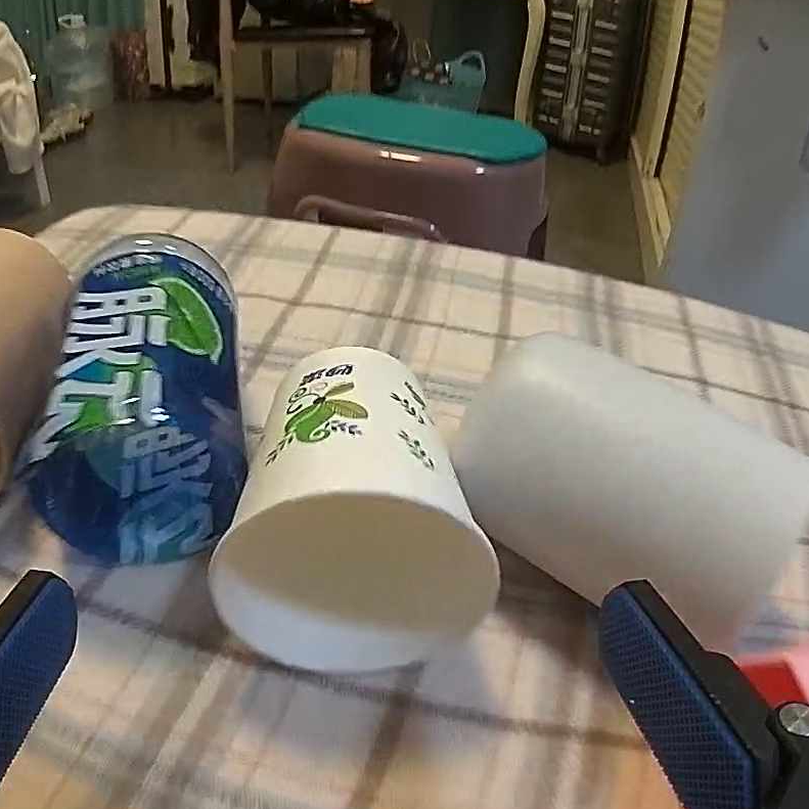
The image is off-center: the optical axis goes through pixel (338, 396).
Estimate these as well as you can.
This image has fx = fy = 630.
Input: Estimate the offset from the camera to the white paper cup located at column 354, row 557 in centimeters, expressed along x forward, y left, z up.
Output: (14.4, -0.3, -3.7)
